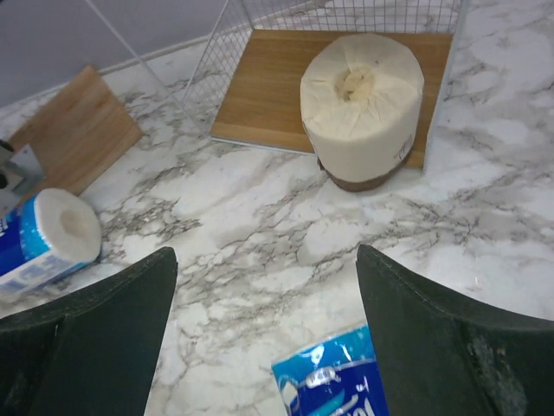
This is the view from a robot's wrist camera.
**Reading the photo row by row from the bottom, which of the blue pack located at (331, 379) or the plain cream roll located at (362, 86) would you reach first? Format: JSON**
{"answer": "the blue pack"}

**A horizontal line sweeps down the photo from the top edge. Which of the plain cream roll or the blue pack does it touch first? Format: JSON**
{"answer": "the plain cream roll"}

